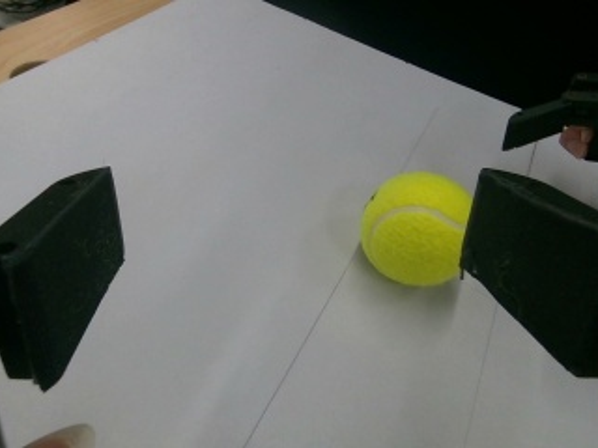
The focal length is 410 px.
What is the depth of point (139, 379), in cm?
19.6
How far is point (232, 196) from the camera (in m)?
0.279
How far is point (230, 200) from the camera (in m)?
0.276
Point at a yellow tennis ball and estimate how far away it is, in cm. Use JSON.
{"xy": [417, 210], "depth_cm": 21.2}
